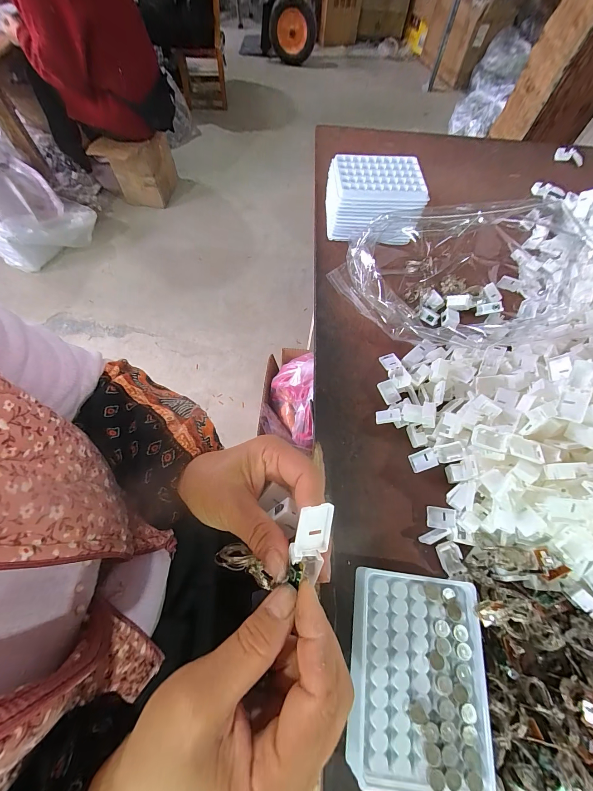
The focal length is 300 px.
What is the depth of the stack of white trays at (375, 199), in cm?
44.6
